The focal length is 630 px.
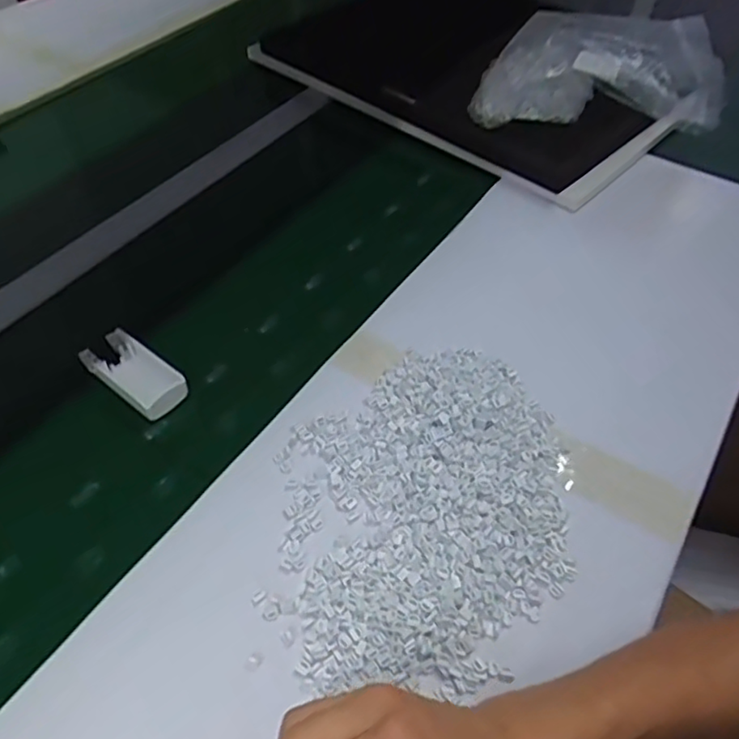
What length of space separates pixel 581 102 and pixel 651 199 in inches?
8.82

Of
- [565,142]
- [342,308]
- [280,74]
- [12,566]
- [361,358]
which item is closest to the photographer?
[12,566]

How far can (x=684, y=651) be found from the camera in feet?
1.249

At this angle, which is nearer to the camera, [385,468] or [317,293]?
[385,468]

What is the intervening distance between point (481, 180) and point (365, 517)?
1.597ft

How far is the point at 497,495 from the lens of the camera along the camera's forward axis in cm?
50.1

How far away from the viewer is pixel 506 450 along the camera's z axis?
0.526 meters

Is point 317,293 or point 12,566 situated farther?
point 317,293

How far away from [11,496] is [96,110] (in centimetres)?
67.5

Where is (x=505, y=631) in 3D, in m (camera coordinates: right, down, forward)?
(0.097, 0.187, 0.447)

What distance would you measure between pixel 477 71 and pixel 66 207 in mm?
649

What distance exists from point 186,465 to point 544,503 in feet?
0.981

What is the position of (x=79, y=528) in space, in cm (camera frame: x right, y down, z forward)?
(-23.2, 12.8, 49.5)

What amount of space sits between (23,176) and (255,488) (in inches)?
27.83

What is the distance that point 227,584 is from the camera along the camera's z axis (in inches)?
17.85

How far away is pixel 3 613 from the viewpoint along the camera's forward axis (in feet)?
1.475

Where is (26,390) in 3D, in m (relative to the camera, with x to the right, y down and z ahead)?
(-0.359, 0.022, 0.648)

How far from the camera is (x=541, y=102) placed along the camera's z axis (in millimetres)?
807

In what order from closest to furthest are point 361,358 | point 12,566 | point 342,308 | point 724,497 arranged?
point 12,566 → point 361,358 → point 342,308 → point 724,497

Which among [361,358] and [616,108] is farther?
[616,108]

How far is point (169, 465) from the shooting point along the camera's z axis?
1.753 ft

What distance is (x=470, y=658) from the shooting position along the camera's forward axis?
43.1 centimetres

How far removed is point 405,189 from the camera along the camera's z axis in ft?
2.585
